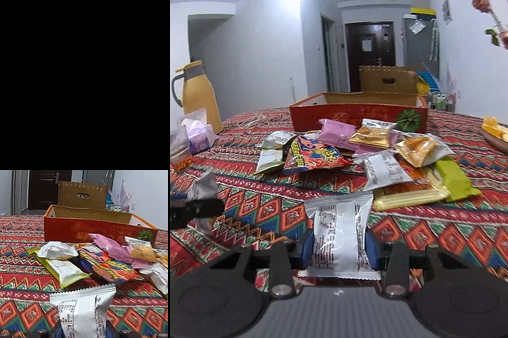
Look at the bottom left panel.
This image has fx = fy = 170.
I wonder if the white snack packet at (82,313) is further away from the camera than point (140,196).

No.

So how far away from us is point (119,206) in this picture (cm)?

It's about 212.4 centimetres away.

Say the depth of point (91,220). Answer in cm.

I'd say 44.6 centimetres.

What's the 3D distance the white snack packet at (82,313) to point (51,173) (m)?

It's about 4.969 metres.

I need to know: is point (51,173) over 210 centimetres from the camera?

Yes.

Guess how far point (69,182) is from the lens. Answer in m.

Close to 1.291 metres.

